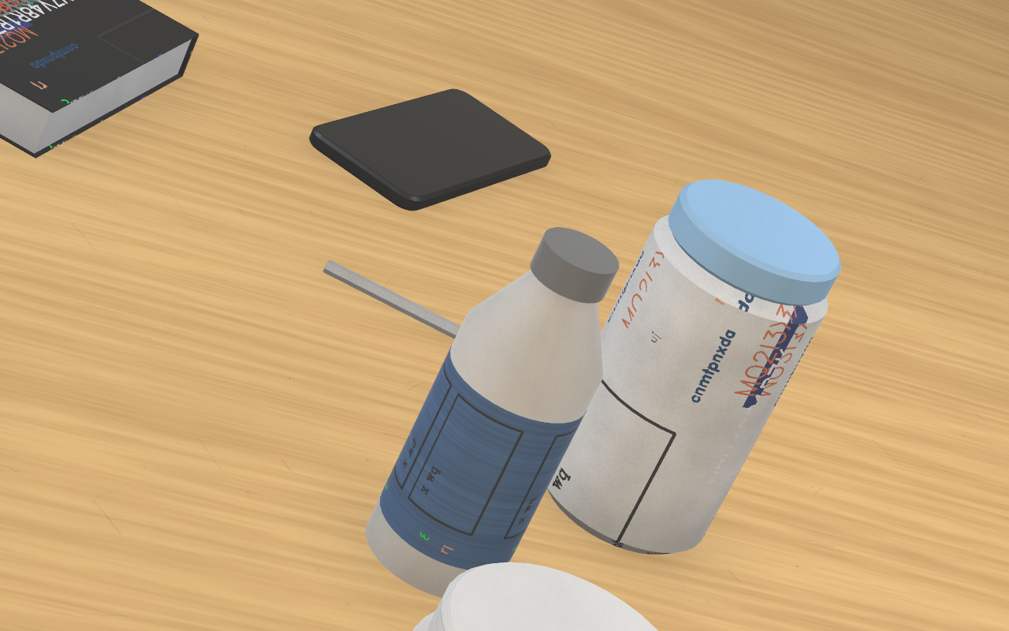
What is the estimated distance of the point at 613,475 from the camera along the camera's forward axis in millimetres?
1067

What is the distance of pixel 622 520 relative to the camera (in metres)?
1.074

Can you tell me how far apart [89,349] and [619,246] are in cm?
36.8

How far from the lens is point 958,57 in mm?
1833

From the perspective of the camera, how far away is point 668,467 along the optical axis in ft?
3.481

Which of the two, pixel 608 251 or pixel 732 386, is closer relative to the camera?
pixel 608 251

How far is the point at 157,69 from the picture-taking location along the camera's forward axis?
1261mm

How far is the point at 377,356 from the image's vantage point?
1.139 metres

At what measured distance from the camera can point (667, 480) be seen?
1064 millimetres

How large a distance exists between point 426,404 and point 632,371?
0.337ft

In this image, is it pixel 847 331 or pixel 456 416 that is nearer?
pixel 456 416

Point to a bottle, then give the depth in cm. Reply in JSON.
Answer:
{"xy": [497, 419], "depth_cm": 96.5}

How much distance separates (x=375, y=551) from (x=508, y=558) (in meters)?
0.051

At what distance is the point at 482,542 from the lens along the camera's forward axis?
3.251 ft

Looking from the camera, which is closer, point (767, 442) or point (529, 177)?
point (767, 442)

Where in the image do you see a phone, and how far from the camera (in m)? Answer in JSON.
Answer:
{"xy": [430, 148], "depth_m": 1.323}

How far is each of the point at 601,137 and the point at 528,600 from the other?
72.6cm

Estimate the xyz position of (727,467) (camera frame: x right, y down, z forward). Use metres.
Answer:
(0.091, 0.062, 1.073)

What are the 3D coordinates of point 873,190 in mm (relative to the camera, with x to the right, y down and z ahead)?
(217, -73, 1550)
